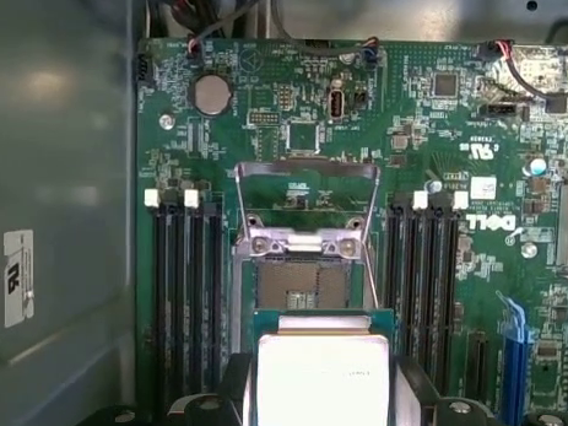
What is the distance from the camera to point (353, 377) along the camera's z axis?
0.450ft

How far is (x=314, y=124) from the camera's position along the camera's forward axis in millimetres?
256

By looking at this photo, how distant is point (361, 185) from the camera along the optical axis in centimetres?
25.7

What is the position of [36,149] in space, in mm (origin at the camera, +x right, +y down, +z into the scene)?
(-84, -22, 164)

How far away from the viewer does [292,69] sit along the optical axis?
25.5 cm

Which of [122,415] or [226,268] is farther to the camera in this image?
[226,268]

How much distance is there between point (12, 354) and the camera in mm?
152

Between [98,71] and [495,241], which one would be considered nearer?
[98,71]

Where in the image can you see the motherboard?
(479,300)

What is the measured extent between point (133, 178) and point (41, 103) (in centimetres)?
9.5

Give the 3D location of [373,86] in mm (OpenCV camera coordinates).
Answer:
(47, -66, 254)

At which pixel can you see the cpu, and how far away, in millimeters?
(322, 397), 137 millimeters

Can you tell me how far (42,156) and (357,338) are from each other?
12.3 cm

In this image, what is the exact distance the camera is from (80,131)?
19.8 cm

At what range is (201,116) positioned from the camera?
0.845 feet

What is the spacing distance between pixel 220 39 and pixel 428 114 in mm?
116

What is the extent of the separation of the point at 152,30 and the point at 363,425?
0.743 ft

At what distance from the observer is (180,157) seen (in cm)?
25.9

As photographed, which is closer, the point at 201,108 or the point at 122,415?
the point at 122,415
